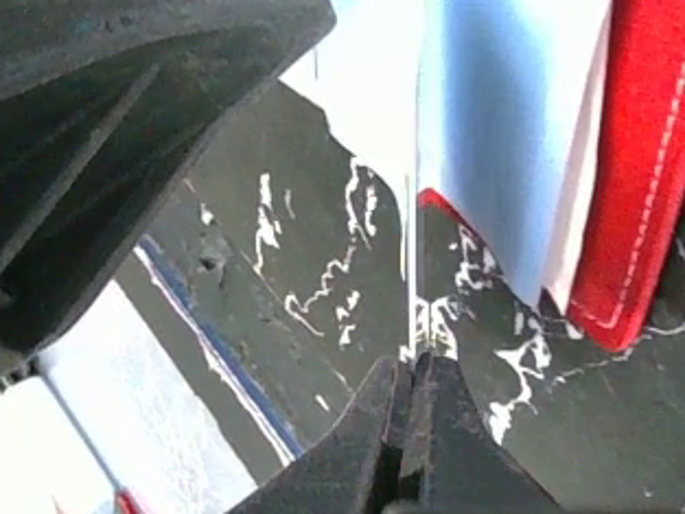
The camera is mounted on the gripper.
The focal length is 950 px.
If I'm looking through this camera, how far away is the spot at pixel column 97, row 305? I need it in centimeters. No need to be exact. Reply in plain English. The spot at pixel column 97, row 305 appears at a camera distance of 51 cm.
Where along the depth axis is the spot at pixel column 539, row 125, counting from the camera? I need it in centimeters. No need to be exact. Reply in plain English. In this image, the depth of the spot at pixel column 539, row 125 is roughly 15 cm.
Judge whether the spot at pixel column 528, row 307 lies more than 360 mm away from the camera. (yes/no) no
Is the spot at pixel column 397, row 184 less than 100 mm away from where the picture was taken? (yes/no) no
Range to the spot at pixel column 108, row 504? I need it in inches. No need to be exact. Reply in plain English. From the viewpoint of this photo, the spot at pixel column 108, row 504 is 29 in away.
